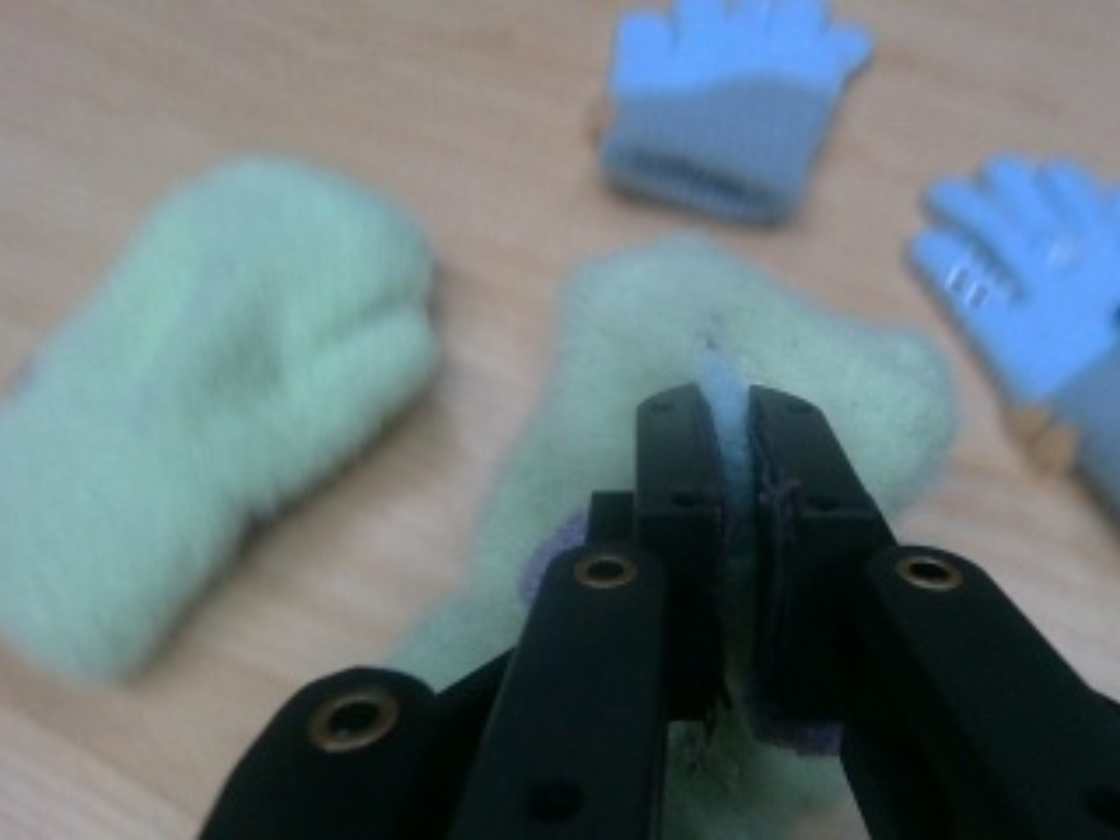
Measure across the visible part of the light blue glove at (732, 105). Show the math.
Physical span ≈ 6.7 cm
Edge pixels: (612, 93), (831, 115)
Apparent span = √((831 − 612)² + (115 − 93)²) = 220 px
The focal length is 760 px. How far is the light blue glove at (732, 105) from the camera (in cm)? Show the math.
Depth = focal length × physical span / apparent span = 760 × 6.7 / 220 = 23.1 cm
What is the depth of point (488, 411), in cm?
17.3
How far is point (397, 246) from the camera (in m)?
0.17
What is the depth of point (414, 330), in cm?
15.9
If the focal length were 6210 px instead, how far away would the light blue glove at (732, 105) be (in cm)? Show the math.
Depth = focal length × physical span / apparent span = 6210 × 6.7 / 220 = 189.1 cm
